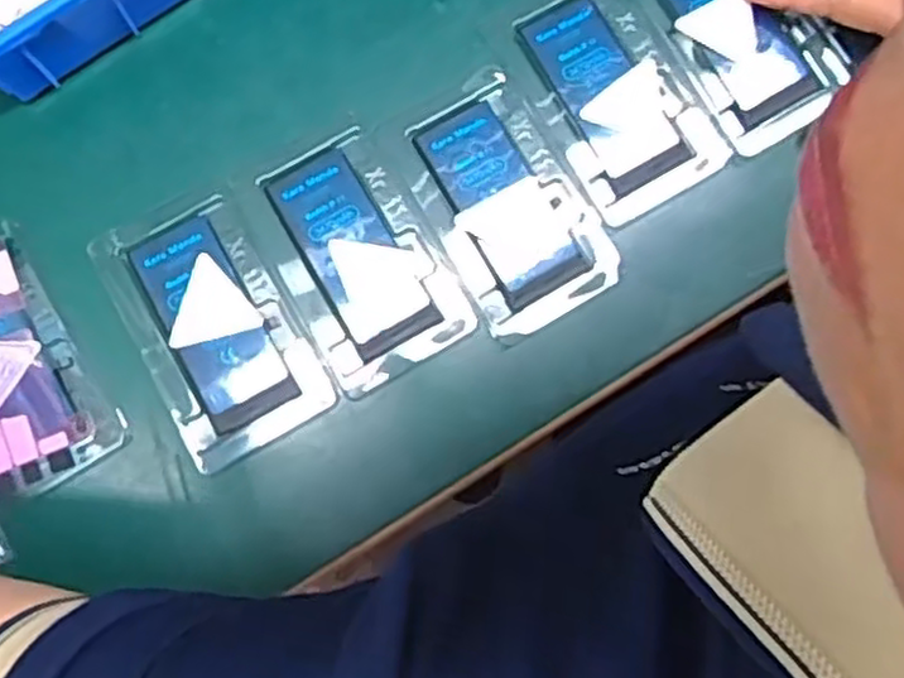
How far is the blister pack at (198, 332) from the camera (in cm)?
42.8
